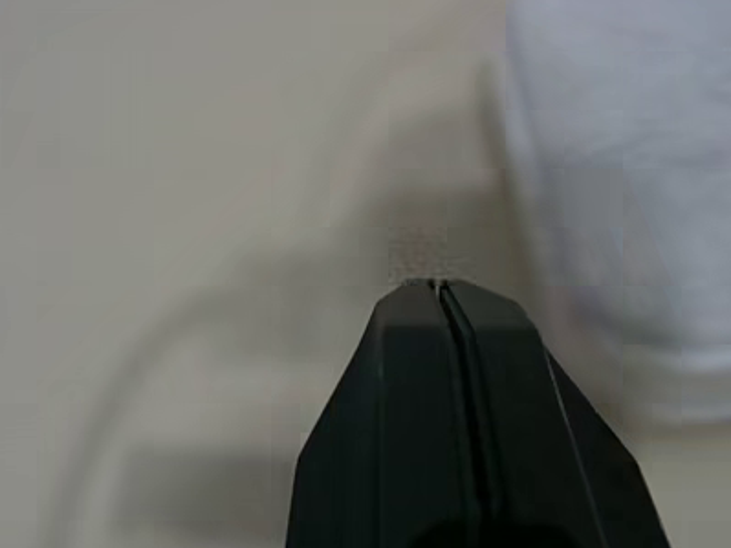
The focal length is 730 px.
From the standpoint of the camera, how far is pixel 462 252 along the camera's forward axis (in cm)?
14.2

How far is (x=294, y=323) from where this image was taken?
0.483ft

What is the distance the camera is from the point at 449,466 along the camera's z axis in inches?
2.42

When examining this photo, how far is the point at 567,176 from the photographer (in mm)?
120

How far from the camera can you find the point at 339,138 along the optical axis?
0.549ft

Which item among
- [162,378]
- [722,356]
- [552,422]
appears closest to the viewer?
[552,422]

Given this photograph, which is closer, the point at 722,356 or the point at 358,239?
the point at 722,356

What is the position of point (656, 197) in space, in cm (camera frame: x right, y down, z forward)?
(4.4, -1.2, 10.8)

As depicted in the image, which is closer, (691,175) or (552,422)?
(552,422)

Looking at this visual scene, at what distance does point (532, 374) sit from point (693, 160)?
59 millimetres

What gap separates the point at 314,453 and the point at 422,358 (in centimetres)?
1.3

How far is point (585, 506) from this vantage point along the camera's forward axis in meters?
0.059

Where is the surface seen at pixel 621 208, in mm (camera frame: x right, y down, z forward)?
(39, -10, 109)

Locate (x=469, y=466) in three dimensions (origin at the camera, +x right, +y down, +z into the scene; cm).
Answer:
(0.9, 1.6, 6.2)

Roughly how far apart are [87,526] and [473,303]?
9.5 centimetres

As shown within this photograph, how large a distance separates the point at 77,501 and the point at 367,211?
8.1cm

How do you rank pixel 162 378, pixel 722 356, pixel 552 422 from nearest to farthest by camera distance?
pixel 552 422 < pixel 722 356 < pixel 162 378

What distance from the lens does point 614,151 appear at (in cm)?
11.6

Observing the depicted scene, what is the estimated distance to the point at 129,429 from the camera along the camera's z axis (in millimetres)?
143

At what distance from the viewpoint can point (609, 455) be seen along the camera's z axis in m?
0.064

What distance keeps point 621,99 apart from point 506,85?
0.038m
